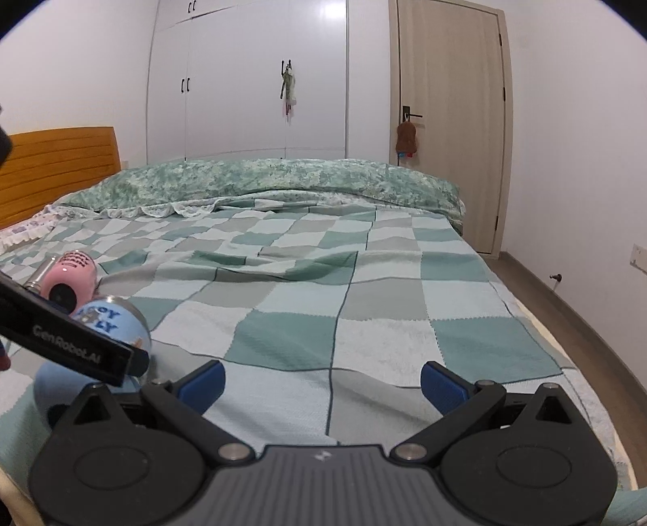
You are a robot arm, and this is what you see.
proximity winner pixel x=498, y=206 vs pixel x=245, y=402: Pixel x=245, y=402
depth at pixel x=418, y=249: 50.2 cm
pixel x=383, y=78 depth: 166.6 cm
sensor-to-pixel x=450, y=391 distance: 10.2 cm
